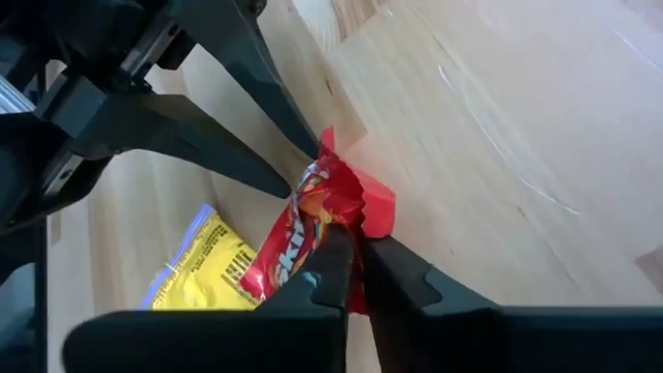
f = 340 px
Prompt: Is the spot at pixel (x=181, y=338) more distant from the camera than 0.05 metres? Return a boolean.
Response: False

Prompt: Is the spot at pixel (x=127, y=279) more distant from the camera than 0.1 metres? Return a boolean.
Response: True

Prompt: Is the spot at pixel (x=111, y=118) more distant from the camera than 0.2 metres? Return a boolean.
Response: False

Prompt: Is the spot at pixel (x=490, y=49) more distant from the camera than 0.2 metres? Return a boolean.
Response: False

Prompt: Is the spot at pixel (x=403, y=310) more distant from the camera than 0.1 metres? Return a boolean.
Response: False

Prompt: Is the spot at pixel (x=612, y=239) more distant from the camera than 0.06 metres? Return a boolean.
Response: True

